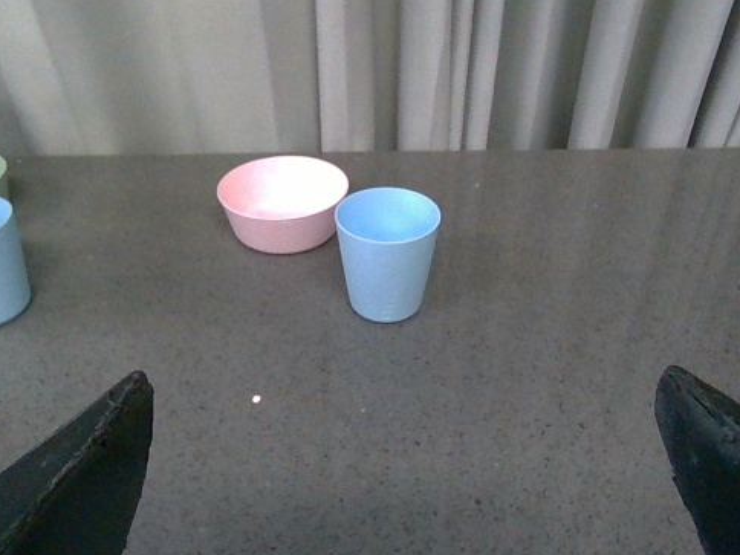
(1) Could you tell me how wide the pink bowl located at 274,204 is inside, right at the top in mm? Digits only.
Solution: 110
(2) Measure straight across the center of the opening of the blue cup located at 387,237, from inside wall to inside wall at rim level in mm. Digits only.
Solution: 69
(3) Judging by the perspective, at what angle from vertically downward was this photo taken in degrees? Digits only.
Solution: 53
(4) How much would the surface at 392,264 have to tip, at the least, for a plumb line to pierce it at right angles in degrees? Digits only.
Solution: 82
